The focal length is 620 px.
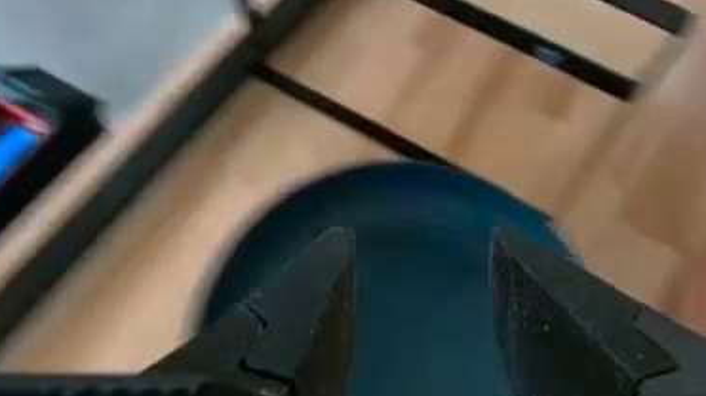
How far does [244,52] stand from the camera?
38.9cm

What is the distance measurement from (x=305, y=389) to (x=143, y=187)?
0.317m

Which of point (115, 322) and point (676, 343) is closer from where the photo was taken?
point (676, 343)

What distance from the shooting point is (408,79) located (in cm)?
39.9

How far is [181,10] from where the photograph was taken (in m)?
1.566

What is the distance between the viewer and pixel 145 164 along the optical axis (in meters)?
0.354

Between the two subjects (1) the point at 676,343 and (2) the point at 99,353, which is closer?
(1) the point at 676,343

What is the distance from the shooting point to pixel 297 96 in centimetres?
38.9

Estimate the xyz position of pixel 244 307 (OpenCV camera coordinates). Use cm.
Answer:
(-1.3, 1.3, 7.5)

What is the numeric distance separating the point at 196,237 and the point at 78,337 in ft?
0.250

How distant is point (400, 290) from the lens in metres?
0.325

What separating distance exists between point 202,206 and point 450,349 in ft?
0.517

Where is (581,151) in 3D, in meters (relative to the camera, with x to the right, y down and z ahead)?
(0.142, -0.029, 0.375)

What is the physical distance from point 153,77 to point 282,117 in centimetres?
118.8

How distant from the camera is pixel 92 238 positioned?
341mm

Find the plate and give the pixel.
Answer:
(417, 189)

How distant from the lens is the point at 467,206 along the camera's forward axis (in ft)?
1.089

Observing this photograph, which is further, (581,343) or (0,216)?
(0,216)
